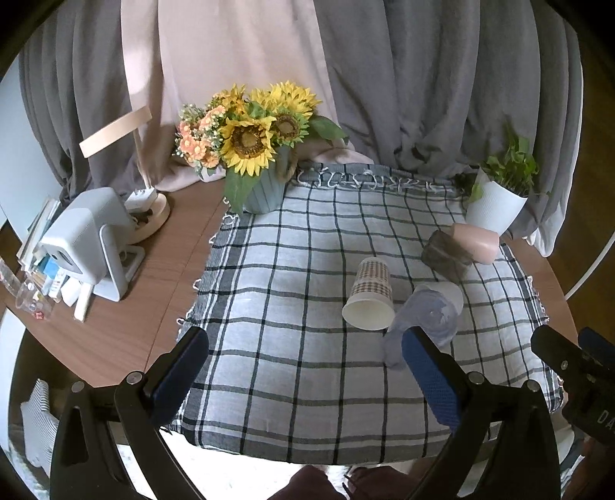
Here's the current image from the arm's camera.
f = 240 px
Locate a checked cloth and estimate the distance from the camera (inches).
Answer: <292, 308>, 14.2 in
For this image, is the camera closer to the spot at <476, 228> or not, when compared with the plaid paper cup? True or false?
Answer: False
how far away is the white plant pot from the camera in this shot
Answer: 15.4 in
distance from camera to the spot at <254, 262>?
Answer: 16.5 in
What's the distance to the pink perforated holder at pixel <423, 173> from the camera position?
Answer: No pink perforated holder in this image
